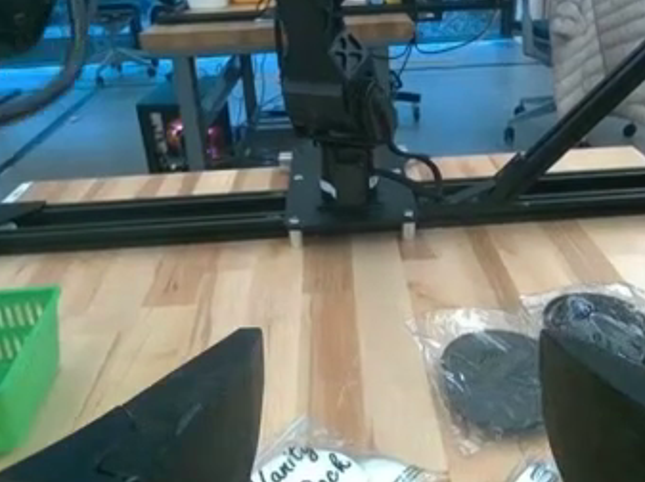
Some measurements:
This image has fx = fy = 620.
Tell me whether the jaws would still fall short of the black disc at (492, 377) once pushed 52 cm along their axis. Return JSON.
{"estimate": false}
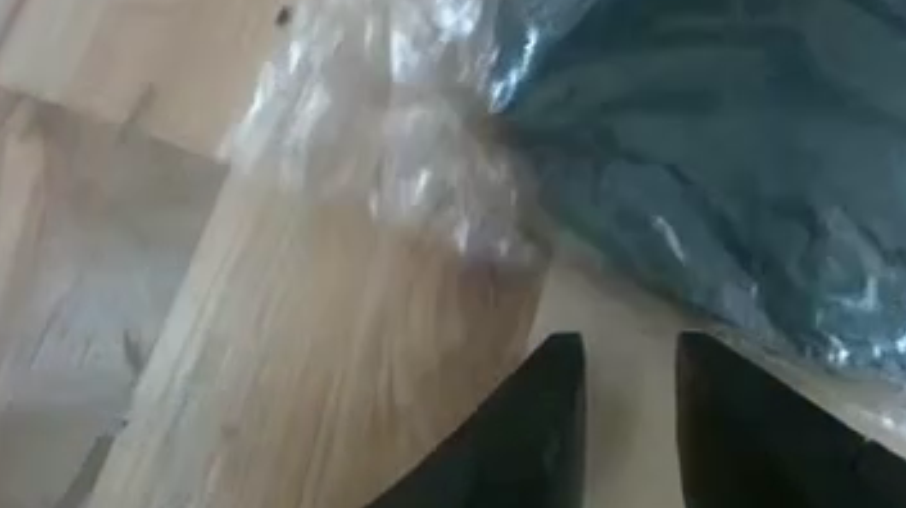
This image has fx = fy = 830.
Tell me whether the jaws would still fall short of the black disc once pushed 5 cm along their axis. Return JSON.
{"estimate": false}
